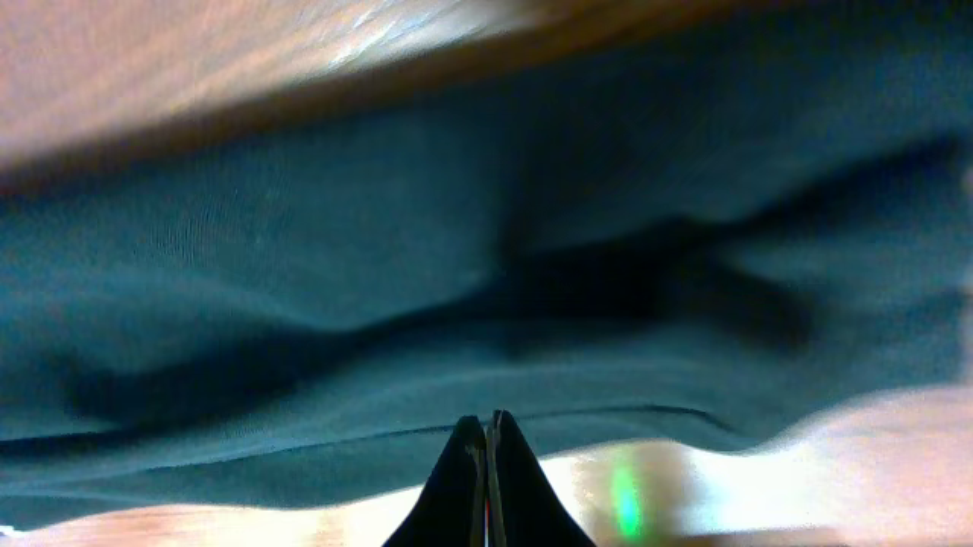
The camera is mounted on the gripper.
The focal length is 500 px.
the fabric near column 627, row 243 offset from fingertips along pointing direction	0.046 m
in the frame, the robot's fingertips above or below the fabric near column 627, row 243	Below
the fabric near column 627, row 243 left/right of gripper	Right
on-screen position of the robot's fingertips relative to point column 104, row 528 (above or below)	Above
